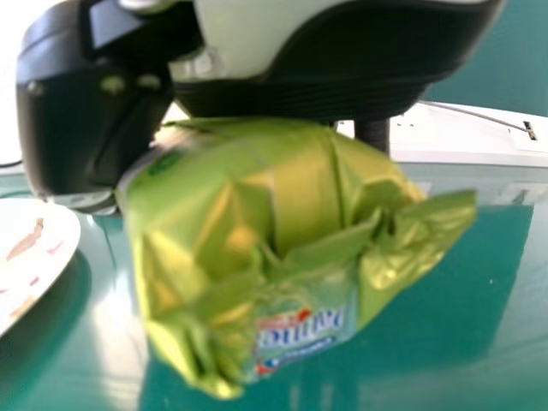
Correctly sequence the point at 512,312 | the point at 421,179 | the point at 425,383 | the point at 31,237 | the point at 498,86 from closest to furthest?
the point at 425,383, the point at 512,312, the point at 31,237, the point at 421,179, the point at 498,86

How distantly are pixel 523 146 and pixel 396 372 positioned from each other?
0.548m

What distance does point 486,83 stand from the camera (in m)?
0.523

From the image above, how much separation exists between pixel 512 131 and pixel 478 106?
0.080 metres

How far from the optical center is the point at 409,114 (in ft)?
1.627

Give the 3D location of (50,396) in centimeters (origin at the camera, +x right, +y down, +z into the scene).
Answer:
(-10.1, 8.0, 9.6)

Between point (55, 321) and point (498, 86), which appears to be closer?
point (55, 321)

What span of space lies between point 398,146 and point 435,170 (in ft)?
0.215

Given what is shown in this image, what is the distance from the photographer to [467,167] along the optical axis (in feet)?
1.513

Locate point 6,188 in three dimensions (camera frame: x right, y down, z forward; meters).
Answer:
(-0.417, -0.025, 0.357)

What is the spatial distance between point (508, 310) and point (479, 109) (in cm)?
50.0

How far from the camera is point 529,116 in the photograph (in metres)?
0.527

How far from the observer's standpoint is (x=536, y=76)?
514 mm

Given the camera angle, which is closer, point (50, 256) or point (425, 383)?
point (425, 383)

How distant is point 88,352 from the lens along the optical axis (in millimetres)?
121

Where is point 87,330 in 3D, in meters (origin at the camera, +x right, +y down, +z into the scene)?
(-0.100, 0.061, 0.132)

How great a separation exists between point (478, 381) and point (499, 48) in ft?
2.060

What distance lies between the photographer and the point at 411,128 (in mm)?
484

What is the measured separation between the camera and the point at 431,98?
532 mm

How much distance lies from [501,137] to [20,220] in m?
0.667

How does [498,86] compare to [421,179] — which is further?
[498,86]

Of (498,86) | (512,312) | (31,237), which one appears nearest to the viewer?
(512,312)

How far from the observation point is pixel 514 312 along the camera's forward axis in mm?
148
